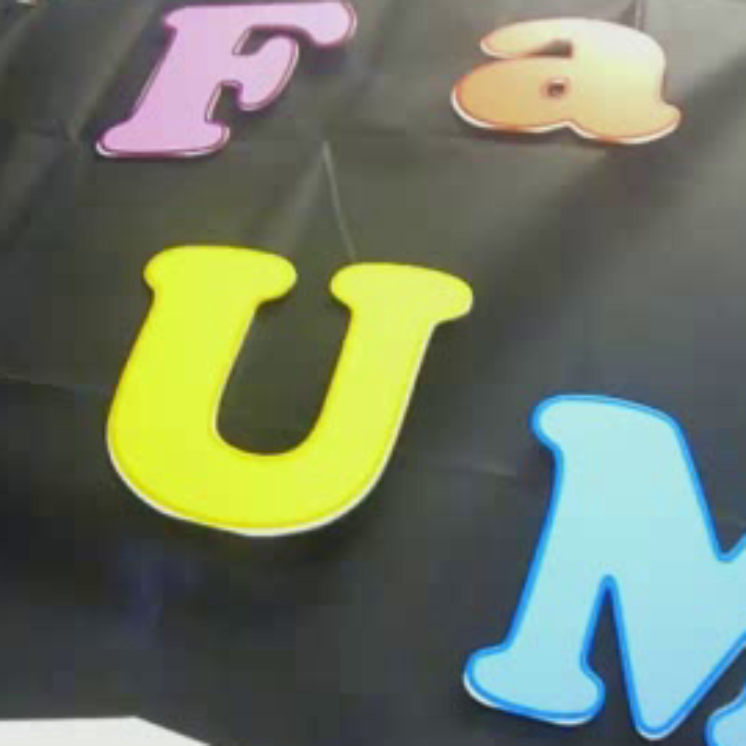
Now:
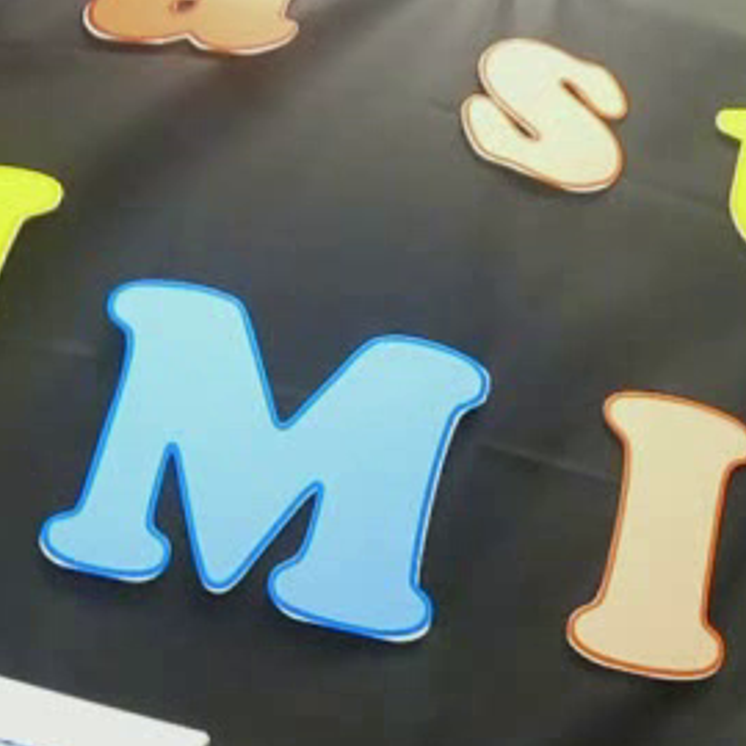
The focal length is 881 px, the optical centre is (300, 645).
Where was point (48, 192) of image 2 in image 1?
[456, 295]
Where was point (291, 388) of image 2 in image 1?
[732, 517]
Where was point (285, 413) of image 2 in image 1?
[727, 544]
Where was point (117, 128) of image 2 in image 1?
[511, 224]
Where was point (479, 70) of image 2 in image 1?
out of view
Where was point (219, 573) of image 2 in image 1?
[656, 718]
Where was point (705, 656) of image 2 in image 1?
out of view
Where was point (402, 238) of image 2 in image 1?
out of view
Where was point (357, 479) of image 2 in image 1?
out of view
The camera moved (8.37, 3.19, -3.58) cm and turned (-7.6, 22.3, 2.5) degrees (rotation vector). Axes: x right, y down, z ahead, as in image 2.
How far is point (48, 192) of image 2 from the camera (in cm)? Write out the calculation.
Same point in image 1: (456, 295)
Lens distortion: too large to triangulate
Depth by eye: about 71.6 cm
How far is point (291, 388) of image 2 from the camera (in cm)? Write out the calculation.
Same point in image 1: (732, 517)
Lens distortion: too large to triangulate
Depth by eye: about 73.8 cm
